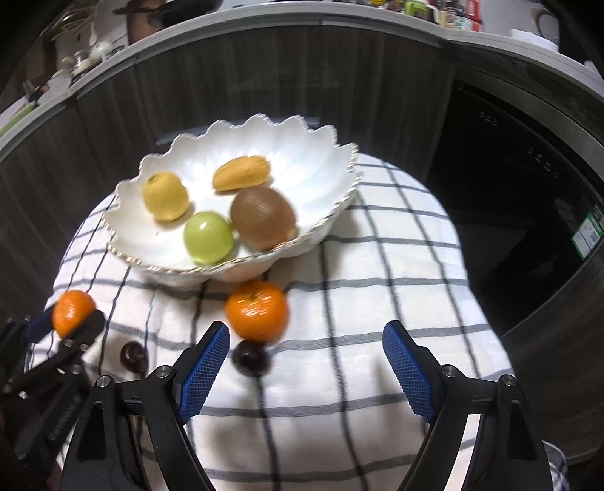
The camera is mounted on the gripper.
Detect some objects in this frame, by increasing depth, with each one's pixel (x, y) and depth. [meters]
- white checkered tablecloth: [331, 412], 0.138 m
- green apple: [208, 238], 0.189 m
- brown kiwi: [263, 220], 0.191 m
- yellow round fruit: [164, 195], 0.213 m
- yellow mango: [241, 172], 0.258 m
- white scalloped bowl: [317, 175], 0.269 m

